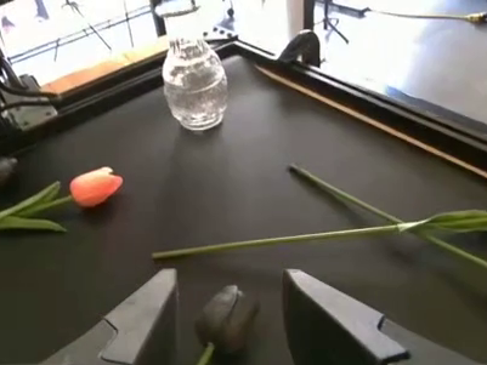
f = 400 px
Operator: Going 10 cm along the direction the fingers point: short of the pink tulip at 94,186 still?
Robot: yes
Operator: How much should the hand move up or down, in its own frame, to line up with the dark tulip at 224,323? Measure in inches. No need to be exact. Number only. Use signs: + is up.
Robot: -4
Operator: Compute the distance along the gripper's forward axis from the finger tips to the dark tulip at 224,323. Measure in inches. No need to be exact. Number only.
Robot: 4
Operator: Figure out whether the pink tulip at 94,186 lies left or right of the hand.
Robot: left
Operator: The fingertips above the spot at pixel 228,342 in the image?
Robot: yes
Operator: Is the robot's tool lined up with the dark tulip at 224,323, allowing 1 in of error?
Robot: no
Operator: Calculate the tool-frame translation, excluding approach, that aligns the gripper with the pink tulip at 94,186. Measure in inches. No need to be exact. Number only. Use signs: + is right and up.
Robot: (-5, -2)
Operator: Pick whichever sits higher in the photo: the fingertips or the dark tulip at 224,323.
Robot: the fingertips
